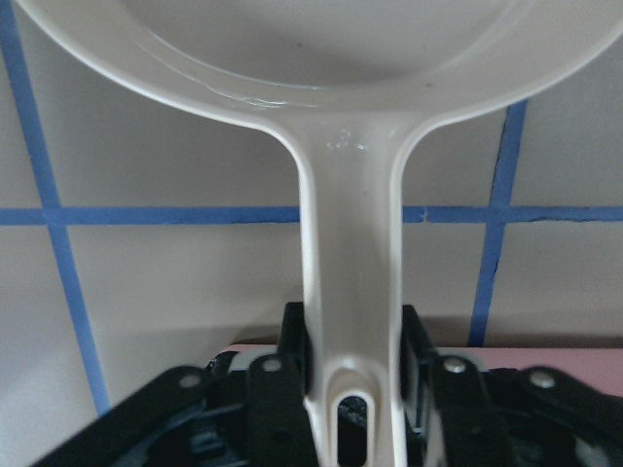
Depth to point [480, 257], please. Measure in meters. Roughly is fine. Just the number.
0.25
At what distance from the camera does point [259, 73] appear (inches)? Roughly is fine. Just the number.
7
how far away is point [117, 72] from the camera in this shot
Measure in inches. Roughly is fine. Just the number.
5
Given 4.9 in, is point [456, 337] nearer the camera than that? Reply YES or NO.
NO.
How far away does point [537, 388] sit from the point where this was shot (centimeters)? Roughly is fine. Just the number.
10
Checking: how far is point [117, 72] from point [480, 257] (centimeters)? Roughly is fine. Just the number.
20
